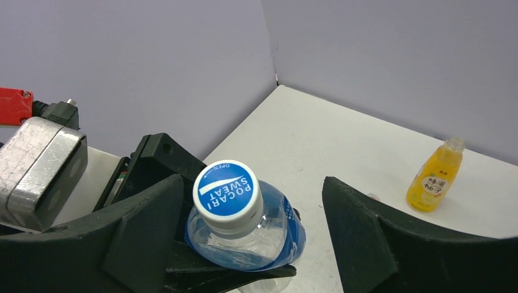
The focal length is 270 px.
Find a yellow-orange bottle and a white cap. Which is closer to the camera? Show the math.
Yellow-orange bottle: at (432, 182), depth ≈ 53.4 cm
White cap: at (227, 196), depth ≈ 11.3 cm
Compare the depths: 11.3 < 53.4
Closer to the camera: white cap
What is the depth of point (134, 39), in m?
0.56
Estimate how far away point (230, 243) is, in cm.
14.4
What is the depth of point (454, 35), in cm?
54.1
